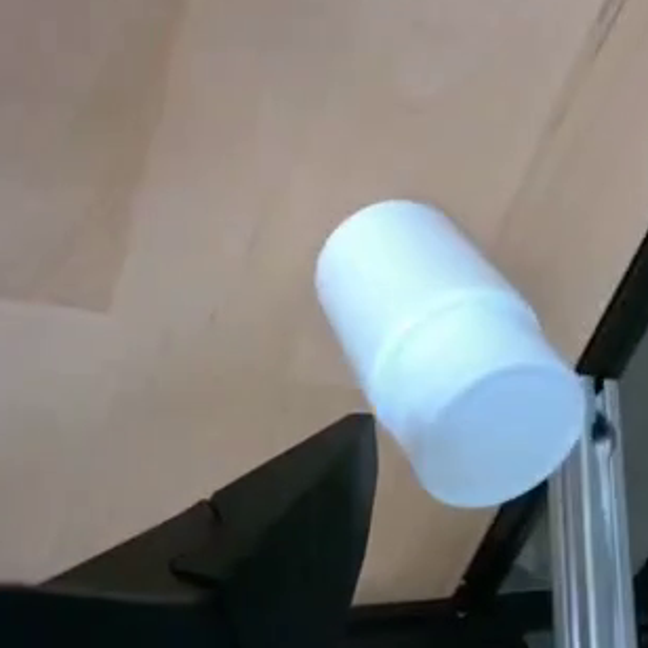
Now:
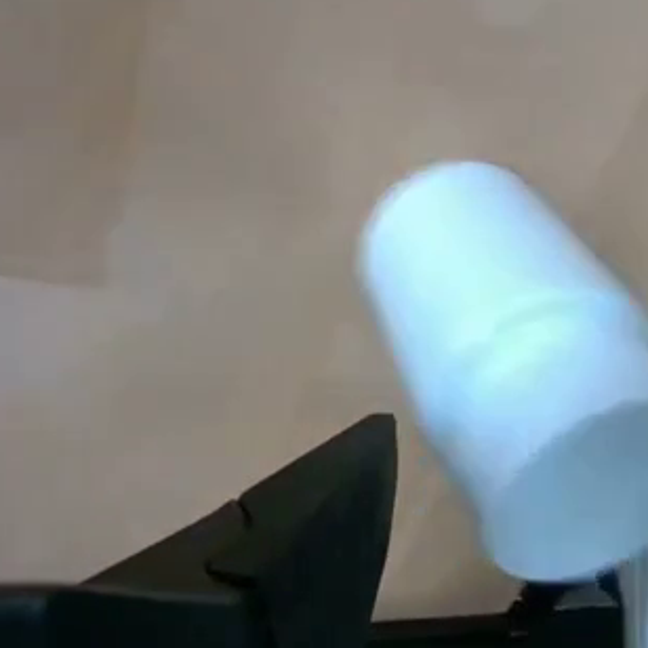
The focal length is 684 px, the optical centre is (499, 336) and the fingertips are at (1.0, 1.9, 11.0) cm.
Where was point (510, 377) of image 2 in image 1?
[428, 355]
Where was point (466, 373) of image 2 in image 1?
[396, 355]
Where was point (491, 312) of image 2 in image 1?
[415, 309]
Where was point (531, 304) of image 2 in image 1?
[444, 301]
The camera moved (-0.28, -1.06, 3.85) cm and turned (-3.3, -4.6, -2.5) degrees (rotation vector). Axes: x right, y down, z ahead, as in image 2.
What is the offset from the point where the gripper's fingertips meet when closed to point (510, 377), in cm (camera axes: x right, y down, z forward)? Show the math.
In image 1: (428, 355)
Lens distortion: small
Without the rotation = (428, 355) rotated by (3.3, 4.6, 2.5) degrees = (483, 314)
Disparity in y = 314 − 377 = -63 px
Pixels from centre = 314 − 336 = -22 px
Depth = (focal length × move down − pixels from centre × move ahead) ÷ disparity = (684 × (-1.06) − (-22) × 3.85) ÷ (-63) = (-725.04 − (-84.7)) ÷ (-63) = -640.34 ÷ (-63) = 10.2 cm
Right of the camera = (x − centre x) × depth ÷ focal length = (510 − 499) × 10.2 ÷ 684 = 0.2 cm
Down from the camera = (y − centre y) × depth ÷ focal length = (377 − 336) × 10.2 ÷ 684 = 0.6 cm
From the fingertips = (right, down, depth) − fingertips = (0.2, 0.6, 10.2) − (1.0, 1.9, 11.0) = (-0.8, -1.3, -0.8) cm
Between the fingers? maybe
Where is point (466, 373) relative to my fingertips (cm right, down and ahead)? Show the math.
In image 1: (396, 355)
Lens distortion: small
Without the rotation = (396, 355) rotated by (3.3, 4.6, 2.5) degrees = (452, 312)
Disparity in y = 312 − 373 = -61 px
Pixels from centre = 312 − 336 = -24 px
Depth = (focal length × move down − pixels from centre × move ahead) ÷ disparity = (684 × (-1.06) − (-24) × 3.85) ÷ (-61) = (-725.04 − (-92.4)) ÷ (-61) = -632.64 ÷ (-61) = 10.4 cm
Right of the camera = (x − centre x) × depth ÷ focal length = (466 − 499) × 10.4 ÷ 684 = -0.5 cm
Down from the camera = (y − centre y) × depth ÷ focal length = (373 − 336) × 10.4 ÷ 684 = 0.6 cm
From the fingertips = (right, down, depth) − fingertips = (-0.5, 0.6, 10.4) − (1.0, 1.9, 11.0) = (-1.5, -1.3, -0.6) cm
Between the fingers? maybe
